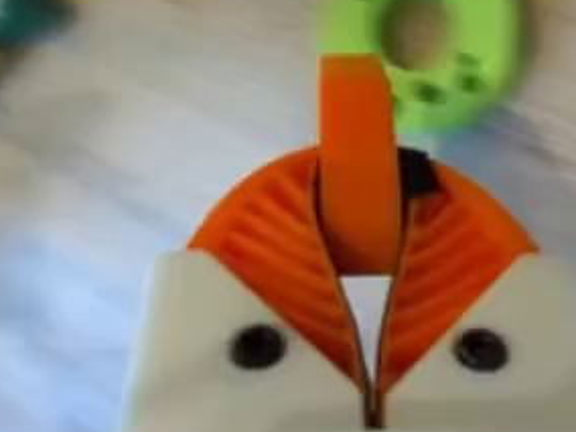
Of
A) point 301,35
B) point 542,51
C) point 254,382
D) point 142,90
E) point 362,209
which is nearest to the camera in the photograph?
point 254,382

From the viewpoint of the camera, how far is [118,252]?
0.415 meters

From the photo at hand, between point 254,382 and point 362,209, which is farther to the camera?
point 362,209

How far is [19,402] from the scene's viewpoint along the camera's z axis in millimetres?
442

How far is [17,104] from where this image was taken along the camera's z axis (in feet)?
1.494

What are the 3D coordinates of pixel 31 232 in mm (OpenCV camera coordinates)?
(-146, 9, 444)

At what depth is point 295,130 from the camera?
0.370 meters

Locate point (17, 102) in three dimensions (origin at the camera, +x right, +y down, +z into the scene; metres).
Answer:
(-0.160, -0.069, 0.455)

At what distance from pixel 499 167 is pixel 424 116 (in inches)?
1.61

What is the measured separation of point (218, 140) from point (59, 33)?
0.426 ft

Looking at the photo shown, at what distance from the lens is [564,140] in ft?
1.020

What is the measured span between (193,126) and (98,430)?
170mm

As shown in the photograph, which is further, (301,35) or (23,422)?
(23,422)

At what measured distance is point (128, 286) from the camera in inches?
16.18

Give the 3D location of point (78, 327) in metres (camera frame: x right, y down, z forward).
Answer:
(-0.114, 0.061, 0.426)

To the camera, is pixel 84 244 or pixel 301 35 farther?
pixel 84 244

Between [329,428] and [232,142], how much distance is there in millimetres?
280

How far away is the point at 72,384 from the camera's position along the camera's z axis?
0.425m

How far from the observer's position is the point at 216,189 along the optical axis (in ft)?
1.277

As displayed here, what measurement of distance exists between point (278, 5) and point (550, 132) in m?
0.154

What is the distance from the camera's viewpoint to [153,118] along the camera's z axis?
41.0 centimetres

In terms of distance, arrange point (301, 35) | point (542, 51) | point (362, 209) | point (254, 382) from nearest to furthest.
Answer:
point (254, 382)
point (362, 209)
point (542, 51)
point (301, 35)

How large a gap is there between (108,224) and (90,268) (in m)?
0.027
